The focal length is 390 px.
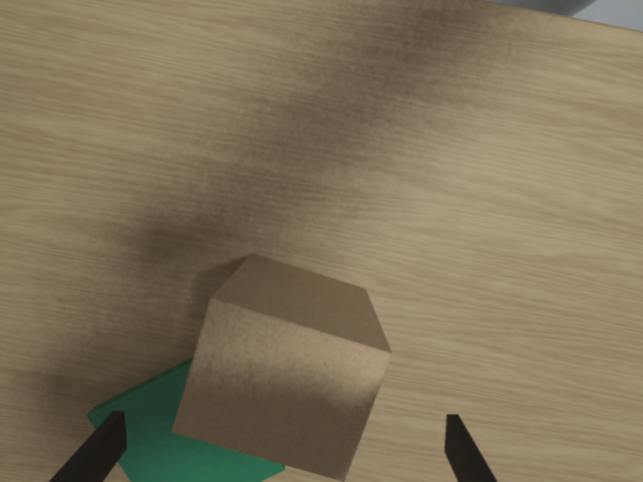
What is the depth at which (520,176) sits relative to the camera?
0.750 ft

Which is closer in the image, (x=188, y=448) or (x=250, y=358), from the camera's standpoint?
(x=250, y=358)

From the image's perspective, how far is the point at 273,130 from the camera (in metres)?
0.225

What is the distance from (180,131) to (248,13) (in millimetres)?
76

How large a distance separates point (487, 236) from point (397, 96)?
9.9cm

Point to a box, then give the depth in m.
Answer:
(286, 368), 0.149 m

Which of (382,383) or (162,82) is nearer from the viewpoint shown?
(162,82)

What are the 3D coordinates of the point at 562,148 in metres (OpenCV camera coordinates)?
(0.141, -0.054, 0.226)

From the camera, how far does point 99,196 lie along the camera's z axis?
23.1 cm

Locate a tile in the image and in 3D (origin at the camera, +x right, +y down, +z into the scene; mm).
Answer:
(169,449), at (-97, 133, 246)

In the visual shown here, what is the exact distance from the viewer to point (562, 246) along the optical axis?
0.772ft

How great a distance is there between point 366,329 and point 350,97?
0.133 meters

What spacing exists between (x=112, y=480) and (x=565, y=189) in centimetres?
34.7

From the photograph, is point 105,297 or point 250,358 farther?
point 105,297

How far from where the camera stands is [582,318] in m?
0.242

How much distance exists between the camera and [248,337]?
0.147 m

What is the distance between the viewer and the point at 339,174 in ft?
0.750

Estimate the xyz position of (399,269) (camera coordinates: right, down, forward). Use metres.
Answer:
(0.048, 0.017, 0.237)

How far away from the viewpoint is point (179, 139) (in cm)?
22.5
